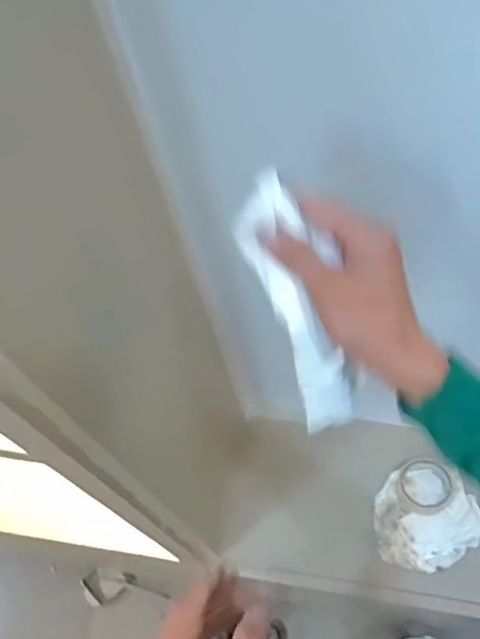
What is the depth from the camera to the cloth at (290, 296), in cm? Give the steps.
Edges: (259, 175), (352, 418)
Actual size across the view ≈ 18.0 cm
Size in the image = √((352 - 259)² + (418 - 175)²) = 260 px
Focal length ≈ 620 px
Depth = focal length · actual size / size in the image = 620 · 18.0 / 260 = 42.9 cm
